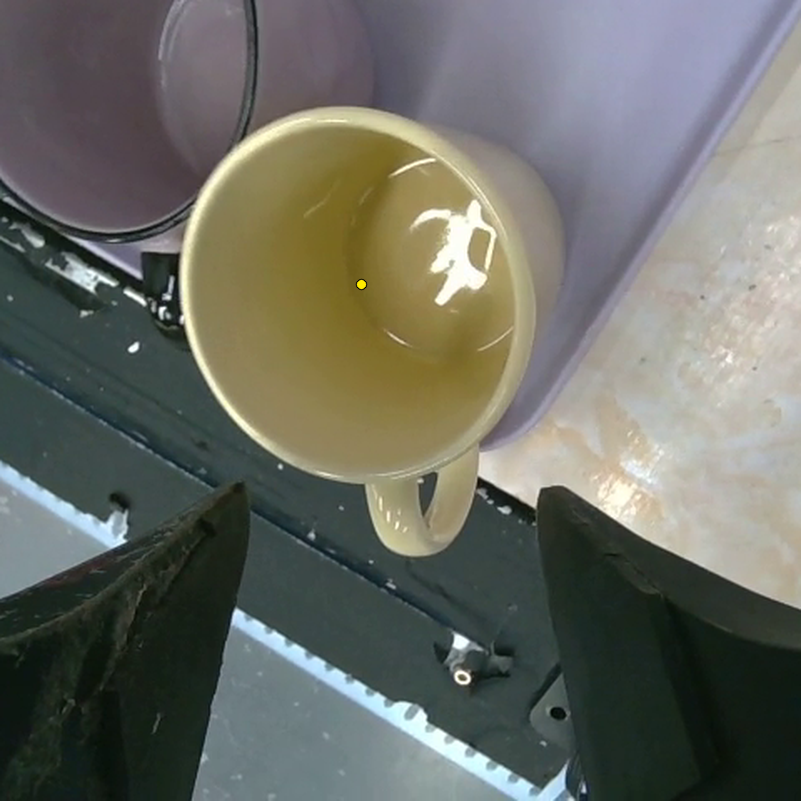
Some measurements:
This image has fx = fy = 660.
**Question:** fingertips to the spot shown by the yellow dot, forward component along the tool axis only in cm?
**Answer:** about 9.6 cm

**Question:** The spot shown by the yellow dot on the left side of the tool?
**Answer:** yes

